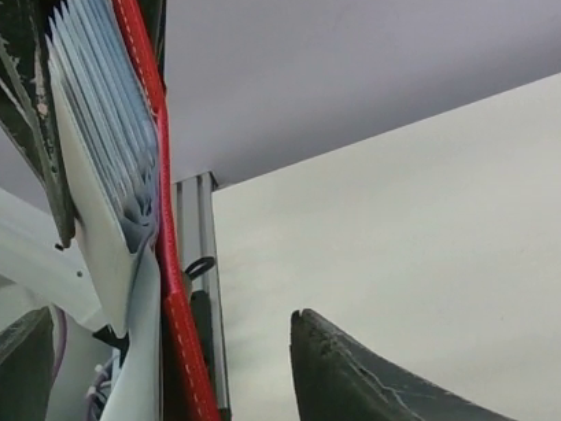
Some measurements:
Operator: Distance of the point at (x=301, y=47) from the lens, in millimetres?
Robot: Around 715 millimetres.
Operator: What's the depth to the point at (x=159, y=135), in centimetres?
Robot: Around 13.7 centimetres.
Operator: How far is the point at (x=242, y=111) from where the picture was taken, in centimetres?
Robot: Around 76.1 centimetres.
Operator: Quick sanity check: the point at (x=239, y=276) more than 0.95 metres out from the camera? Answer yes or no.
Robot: No.
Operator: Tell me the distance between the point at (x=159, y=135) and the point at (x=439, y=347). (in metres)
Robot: Around 0.451 metres.
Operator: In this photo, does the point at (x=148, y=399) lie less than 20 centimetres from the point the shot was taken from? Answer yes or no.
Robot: Yes.
